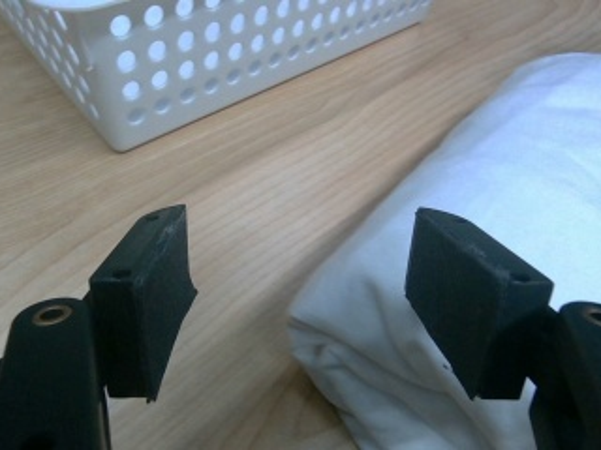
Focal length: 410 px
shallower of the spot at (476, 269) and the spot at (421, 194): the spot at (476, 269)
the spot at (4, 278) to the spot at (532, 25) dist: 42 centimetres
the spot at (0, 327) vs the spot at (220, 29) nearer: the spot at (0, 327)
